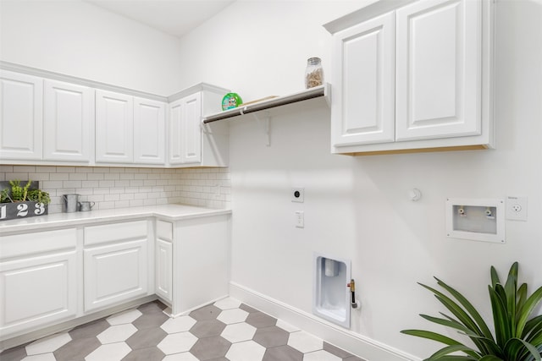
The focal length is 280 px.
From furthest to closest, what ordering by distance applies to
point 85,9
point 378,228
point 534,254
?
point 85,9 > point 378,228 > point 534,254

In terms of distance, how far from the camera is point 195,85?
2.73 metres

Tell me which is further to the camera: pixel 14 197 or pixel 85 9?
pixel 85 9

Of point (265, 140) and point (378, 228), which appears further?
point (265, 140)

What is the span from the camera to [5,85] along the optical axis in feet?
7.14

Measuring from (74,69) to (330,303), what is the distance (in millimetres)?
3308

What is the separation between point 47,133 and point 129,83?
3.79 feet

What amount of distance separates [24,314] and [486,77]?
3.19 metres

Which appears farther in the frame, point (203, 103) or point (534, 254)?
point (203, 103)

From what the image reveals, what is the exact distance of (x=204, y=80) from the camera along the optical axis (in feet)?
10.8

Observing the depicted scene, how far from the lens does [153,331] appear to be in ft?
7.21

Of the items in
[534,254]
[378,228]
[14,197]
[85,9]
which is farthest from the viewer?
[85,9]

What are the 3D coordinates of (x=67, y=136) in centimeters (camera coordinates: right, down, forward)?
(-182, -39, 249)

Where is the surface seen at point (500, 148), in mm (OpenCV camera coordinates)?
(1152, -162, 1401)

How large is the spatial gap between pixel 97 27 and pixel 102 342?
10.0 feet

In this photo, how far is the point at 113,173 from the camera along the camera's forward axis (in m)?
3.10

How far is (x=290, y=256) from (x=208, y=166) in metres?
1.20

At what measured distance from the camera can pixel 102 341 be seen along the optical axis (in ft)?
6.80

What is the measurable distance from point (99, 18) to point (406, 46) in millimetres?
3174

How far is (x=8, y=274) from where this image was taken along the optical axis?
6.45 feet

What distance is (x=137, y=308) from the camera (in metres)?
2.62

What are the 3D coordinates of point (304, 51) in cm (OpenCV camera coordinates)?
(27, -104, 226)

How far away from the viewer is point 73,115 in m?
2.52
